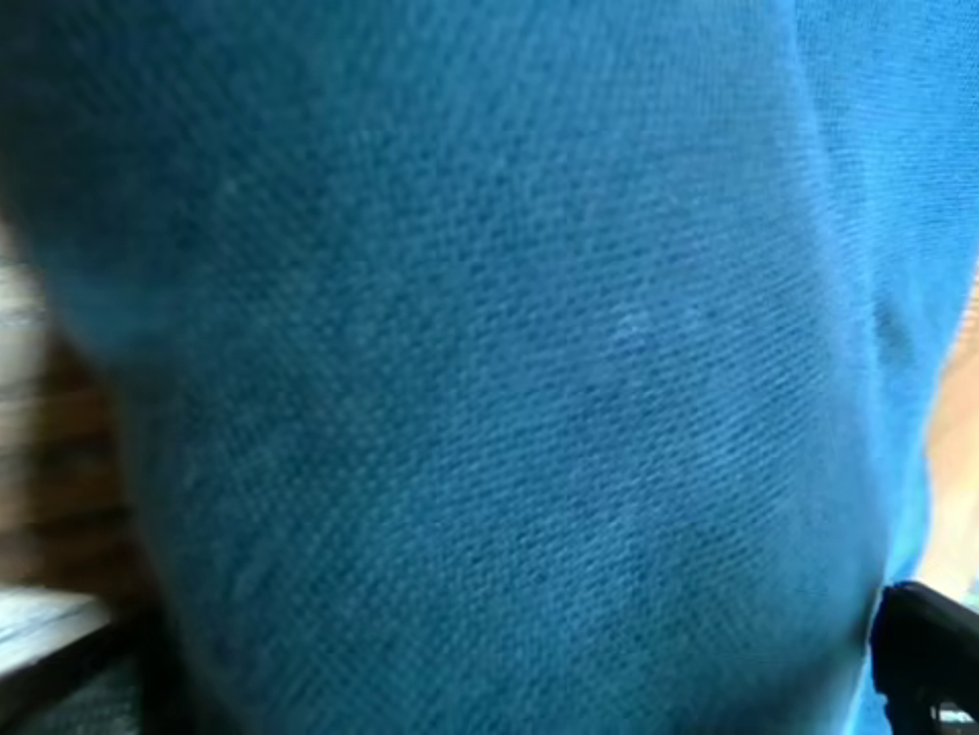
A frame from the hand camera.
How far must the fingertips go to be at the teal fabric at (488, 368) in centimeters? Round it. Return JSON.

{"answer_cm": 4}

